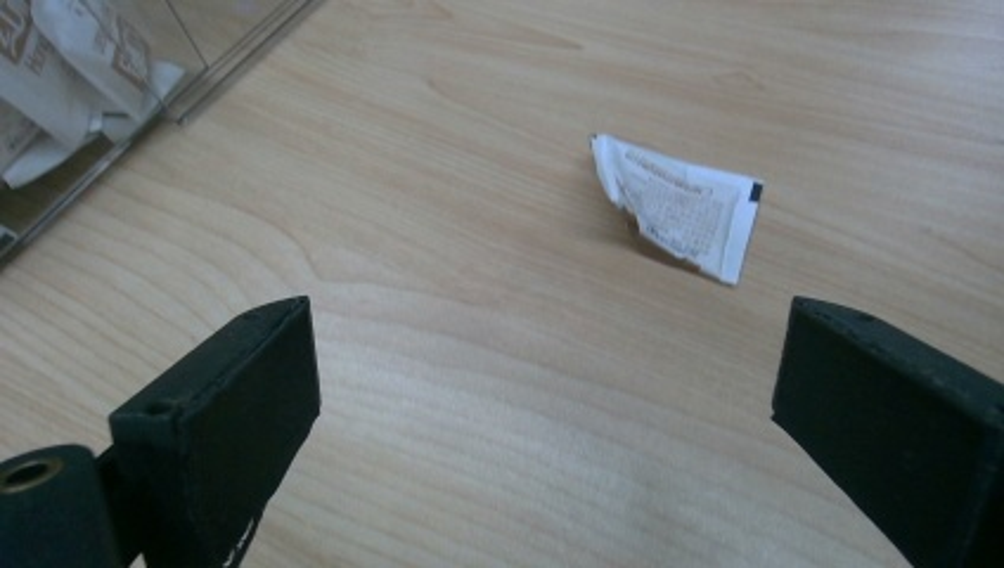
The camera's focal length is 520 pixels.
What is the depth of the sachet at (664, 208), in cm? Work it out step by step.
Real size ≈ 5.6 cm
Endpoints: (604, 191), (750, 234)
Apparent size = √((750 - 604)² + (234 - 191)²) = 152 px
Distance from the camera = focal length × real size / apparent size = 520 × 5.6 / 152 = 19.2 cm
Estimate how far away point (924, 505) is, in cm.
6.5
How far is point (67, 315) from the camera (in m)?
0.19
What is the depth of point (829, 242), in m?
0.18
